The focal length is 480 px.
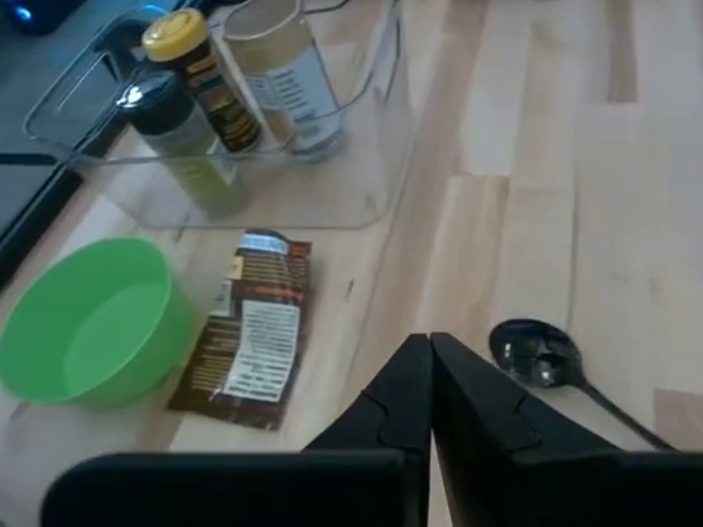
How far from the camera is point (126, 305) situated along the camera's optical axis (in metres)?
0.365

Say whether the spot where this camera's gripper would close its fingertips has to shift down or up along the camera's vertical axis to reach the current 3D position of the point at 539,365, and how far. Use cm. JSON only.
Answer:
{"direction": "down", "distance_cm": 3.4}

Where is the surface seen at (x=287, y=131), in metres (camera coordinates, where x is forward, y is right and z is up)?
(0.377, -0.049, 0.104)

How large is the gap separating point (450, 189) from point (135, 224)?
26.8 cm

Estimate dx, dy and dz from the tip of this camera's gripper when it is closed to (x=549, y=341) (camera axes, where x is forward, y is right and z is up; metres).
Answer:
(0.139, 0.088, -0.022)

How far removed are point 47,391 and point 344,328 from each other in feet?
0.630

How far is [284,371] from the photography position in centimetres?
29.8

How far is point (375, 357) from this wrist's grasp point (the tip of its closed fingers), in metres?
0.182

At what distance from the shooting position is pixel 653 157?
310mm

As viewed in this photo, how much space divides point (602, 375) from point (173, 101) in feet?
1.018

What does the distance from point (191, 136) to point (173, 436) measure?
0.198 metres

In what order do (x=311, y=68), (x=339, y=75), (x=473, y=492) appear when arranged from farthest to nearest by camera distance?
(x=339, y=75) → (x=311, y=68) → (x=473, y=492)

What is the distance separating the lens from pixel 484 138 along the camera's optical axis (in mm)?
366

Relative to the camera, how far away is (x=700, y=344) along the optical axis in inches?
9.25

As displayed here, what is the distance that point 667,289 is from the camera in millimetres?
257

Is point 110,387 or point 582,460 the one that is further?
point 110,387

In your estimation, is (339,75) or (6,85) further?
(6,85)

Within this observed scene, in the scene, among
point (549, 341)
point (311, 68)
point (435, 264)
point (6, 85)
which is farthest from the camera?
point (6, 85)

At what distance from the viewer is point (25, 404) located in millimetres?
343

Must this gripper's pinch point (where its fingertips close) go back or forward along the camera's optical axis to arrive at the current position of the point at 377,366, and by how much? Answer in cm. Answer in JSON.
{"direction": "forward", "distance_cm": 17.5}

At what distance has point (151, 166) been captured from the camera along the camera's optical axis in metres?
0.327

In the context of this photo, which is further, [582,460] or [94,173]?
[94,173]

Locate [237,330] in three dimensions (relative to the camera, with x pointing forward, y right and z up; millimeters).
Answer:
(317, -73, -44)

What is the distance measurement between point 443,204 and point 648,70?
203mm

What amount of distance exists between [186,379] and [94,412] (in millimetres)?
66

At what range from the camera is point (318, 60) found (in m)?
0.351

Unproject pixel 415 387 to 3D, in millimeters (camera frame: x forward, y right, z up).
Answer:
(76, 10, -20)
